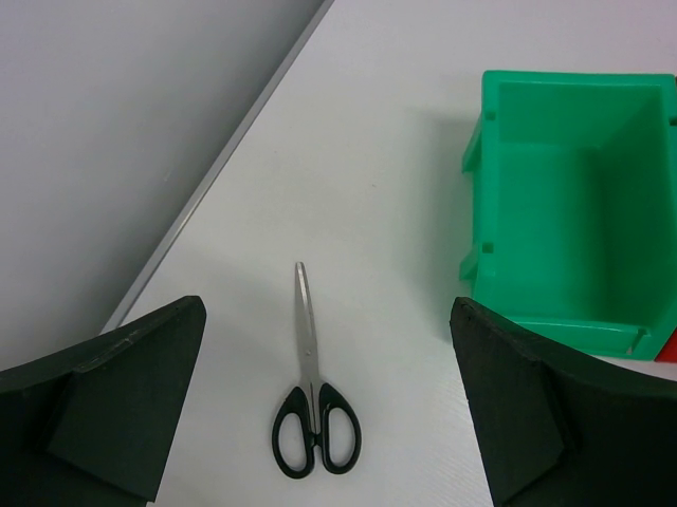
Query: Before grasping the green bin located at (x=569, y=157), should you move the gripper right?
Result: Yes
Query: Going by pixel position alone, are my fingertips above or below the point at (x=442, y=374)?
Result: Above
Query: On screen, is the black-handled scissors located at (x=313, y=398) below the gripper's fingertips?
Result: Yes
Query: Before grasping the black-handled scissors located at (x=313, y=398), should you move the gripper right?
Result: No
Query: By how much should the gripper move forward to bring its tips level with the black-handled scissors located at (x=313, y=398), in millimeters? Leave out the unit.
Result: 29
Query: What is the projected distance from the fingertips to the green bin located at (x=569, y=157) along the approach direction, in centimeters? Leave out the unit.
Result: 18.4
